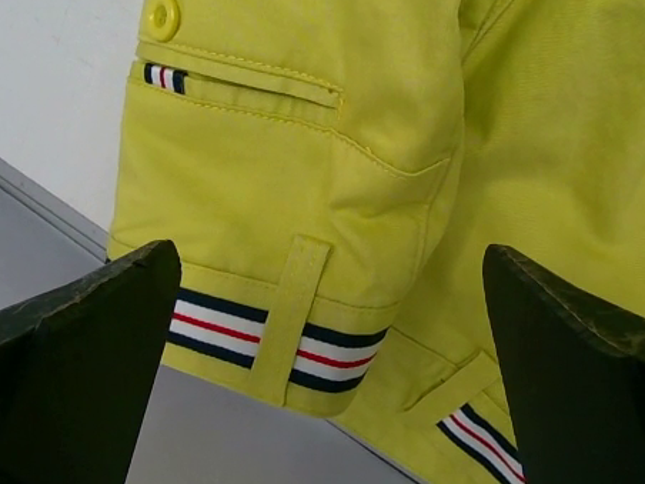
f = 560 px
**Of left or right, which half of the picture contains the part of the trousers at (545, 104)?**
Right.

**Seen from the camera, to align the gripper with the yellow button at (161, 16), should I move the gripper right or left?**
Left.

